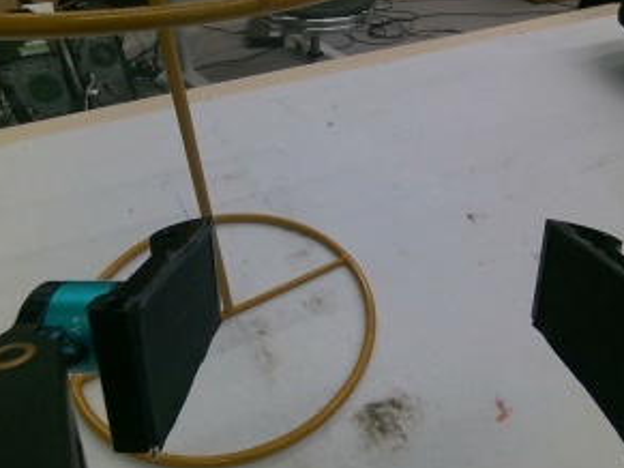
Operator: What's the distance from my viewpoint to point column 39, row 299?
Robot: ~0.080 metres
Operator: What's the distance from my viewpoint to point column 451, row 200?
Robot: ~0.328 metres
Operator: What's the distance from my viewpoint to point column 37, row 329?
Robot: ~0.074 metres
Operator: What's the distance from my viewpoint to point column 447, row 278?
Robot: ~0.274 metres
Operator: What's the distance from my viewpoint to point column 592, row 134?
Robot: ~0.391 metres
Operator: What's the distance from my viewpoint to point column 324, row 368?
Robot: ~0.233 metres
